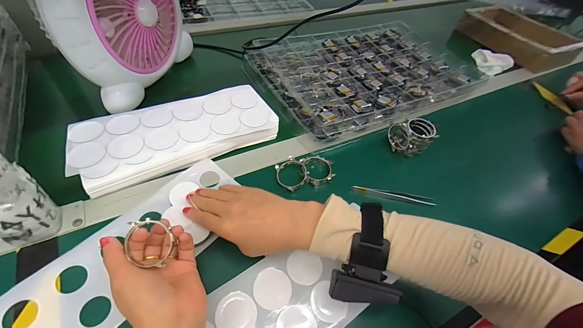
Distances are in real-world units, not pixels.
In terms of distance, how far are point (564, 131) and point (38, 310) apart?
2.881 ft

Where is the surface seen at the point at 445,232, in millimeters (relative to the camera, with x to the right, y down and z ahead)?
(147, 65, 256)

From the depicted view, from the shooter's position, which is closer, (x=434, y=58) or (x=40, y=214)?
(x=40, y=214)

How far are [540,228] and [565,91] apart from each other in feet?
1.109

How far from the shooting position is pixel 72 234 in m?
0.319

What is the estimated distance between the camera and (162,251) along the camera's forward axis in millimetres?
293

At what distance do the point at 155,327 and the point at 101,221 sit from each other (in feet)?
0.638

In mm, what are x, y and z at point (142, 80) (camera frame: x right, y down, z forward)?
(-257, -144, 462)

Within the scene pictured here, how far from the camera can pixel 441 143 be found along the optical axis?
637mm

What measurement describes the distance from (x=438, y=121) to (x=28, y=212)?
72.7 centimetres

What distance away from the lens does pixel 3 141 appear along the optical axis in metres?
0.345

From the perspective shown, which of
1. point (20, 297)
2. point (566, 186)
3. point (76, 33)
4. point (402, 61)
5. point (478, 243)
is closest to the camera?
point (478, 243)

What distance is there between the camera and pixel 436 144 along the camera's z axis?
644 mm

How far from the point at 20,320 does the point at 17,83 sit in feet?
1.233

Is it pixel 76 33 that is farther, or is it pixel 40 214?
pixel 76 33

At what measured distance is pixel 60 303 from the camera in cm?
27.3

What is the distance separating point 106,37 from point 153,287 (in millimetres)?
362

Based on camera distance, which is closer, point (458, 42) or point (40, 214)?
point (40, 214)

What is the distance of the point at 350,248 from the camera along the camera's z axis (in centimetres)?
26.2

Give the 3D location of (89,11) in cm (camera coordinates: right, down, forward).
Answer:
(-26.5, -20.1, 35.2)

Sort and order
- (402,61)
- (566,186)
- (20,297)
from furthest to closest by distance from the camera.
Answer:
(402,61)
(566,186)
(20,297)

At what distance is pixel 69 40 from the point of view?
0.351 meters

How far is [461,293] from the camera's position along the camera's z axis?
0.240 m
